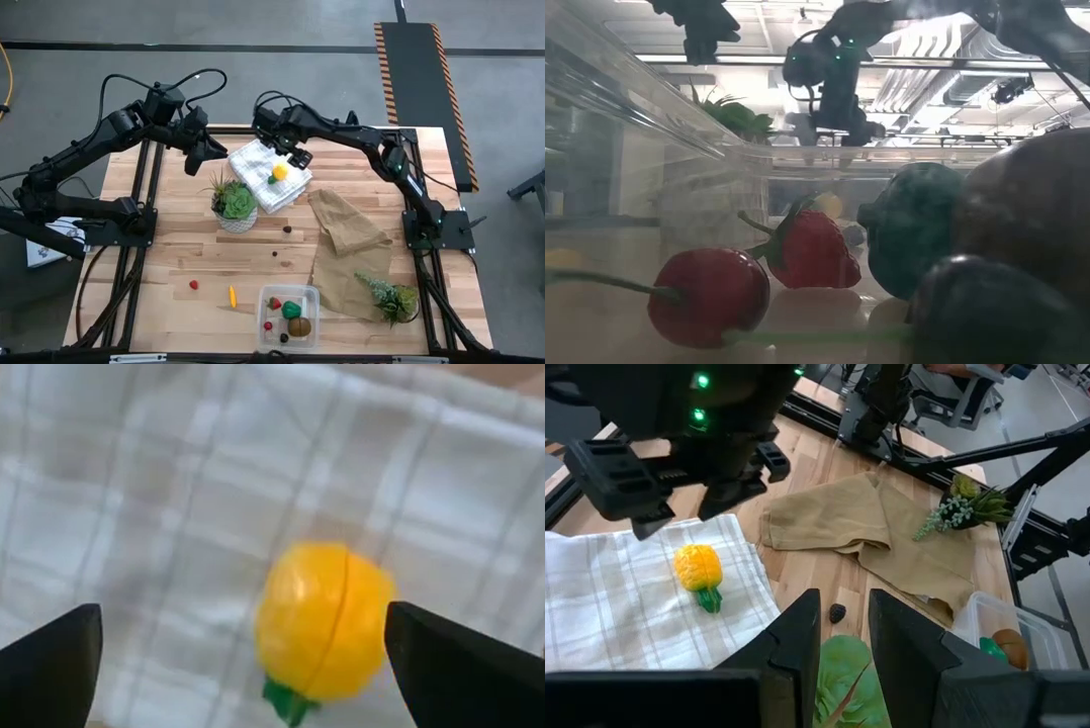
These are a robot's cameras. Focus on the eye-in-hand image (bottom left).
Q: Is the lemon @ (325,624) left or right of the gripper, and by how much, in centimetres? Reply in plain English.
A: The TCP must translate sideways to align with the lemon @ (325,624), by 2.7 cm to the right.
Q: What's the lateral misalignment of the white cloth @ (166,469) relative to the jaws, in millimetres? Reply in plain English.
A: Centering the tool tip on the white cloth @ (166,469) calls for a sideways translation of 27 mm to the left.
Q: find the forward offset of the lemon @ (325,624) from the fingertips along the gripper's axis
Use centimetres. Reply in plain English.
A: The remaining forward travel before the fingers are even with the lemon @ (325,624) is 3.3 cm.
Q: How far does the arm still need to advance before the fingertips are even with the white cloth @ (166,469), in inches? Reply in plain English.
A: The approach depth from the fingertips to the white cloth @ (166,469) is about 3.8 in.
